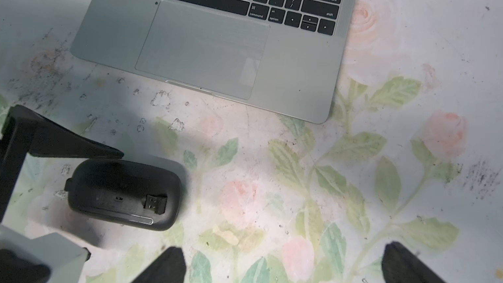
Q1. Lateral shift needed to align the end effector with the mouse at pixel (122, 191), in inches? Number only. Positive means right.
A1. -6

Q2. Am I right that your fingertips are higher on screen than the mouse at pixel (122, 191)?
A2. no

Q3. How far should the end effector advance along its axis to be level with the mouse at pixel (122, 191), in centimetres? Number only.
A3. 10

